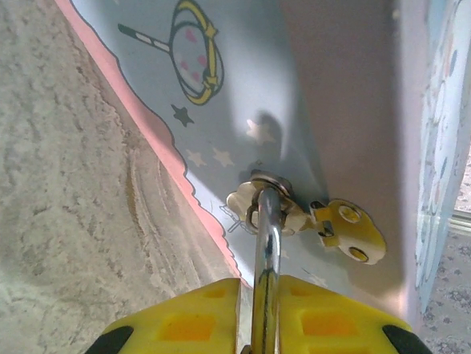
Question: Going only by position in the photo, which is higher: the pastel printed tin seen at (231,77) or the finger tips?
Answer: the pastel printed tin seen at (231,77)

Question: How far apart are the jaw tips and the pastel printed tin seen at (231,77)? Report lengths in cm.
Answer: approx. 6.4 cm

